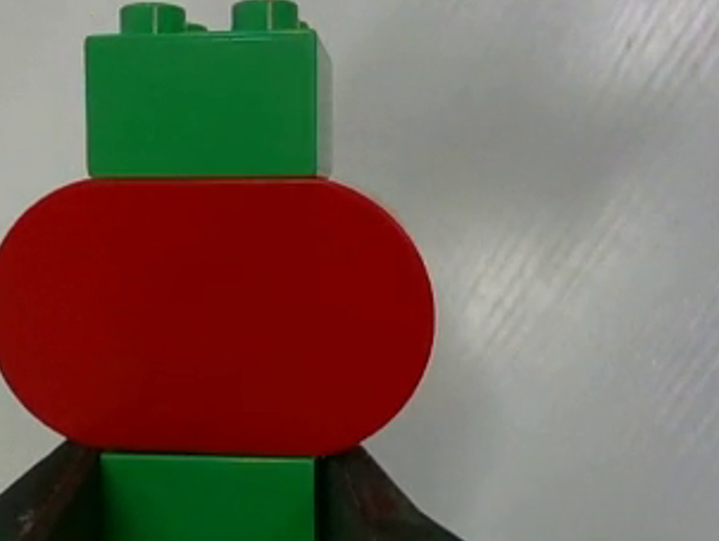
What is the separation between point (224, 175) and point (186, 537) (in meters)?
0.05

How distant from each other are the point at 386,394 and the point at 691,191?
0.20 meters

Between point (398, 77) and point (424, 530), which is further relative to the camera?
point (398, 77)

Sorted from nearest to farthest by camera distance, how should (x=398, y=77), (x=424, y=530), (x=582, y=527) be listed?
(x=424, y=530) → (x=582, y=527) → (x=398, y=77)

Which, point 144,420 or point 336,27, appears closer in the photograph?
point 144,420

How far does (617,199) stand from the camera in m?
0.30

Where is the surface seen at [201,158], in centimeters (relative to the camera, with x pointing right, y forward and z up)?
(-2.1, 12.2, 1.5)

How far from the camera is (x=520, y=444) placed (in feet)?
0.95

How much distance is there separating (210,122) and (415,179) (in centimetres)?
18.9

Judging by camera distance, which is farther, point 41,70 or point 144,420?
point 41,70

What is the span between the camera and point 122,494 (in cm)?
12.4

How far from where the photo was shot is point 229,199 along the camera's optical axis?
12.1 cm

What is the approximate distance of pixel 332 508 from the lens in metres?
0.12

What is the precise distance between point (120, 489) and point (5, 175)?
0.779ft

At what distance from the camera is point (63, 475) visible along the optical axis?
11.9cm

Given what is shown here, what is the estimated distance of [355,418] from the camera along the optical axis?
4.72 inches

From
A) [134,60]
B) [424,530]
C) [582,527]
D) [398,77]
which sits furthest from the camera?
[398,77]

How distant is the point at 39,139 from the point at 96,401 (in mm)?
232

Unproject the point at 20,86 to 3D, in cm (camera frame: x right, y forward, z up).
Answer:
(-12.5, 33.5, 6.7)

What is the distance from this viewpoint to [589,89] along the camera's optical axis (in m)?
0.30

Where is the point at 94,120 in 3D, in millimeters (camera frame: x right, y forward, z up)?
(-36, 123, 20)

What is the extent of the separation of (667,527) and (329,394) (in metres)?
0.19

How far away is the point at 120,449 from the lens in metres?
0.12
